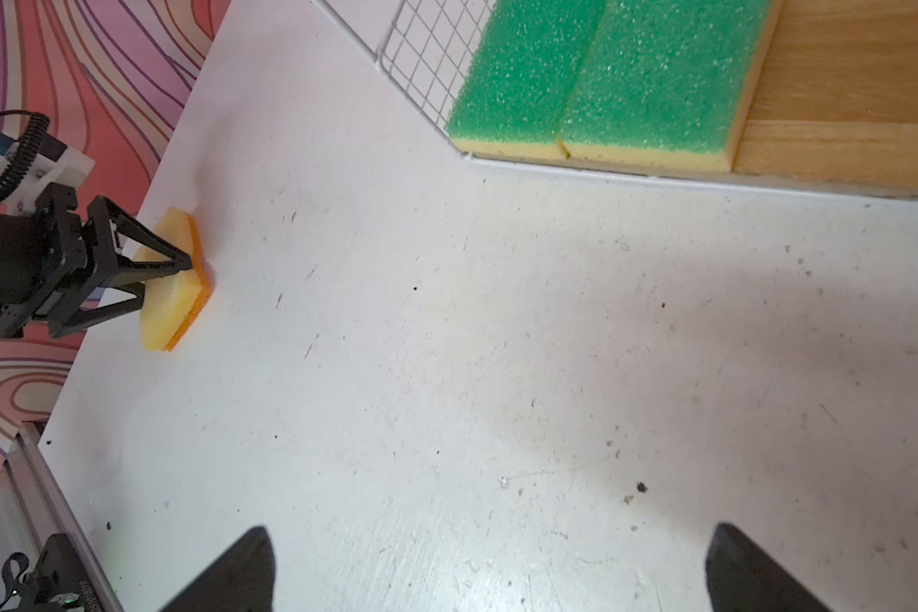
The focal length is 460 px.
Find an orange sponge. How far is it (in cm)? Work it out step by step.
Position in the image: (175, 295)
Endpoints: (167, 351), (190, 215)
Size in the image = sqrt((190 - 167)^2 + (351 - 215)^2) = 138 px
Physical size: about 12.3 cm
Distance = focal length * physical size / size in the image = 460 * 12.3 / 138 = 41.0 cm
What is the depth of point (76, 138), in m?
0.524
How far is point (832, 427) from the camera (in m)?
0.154
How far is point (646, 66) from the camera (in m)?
0.194
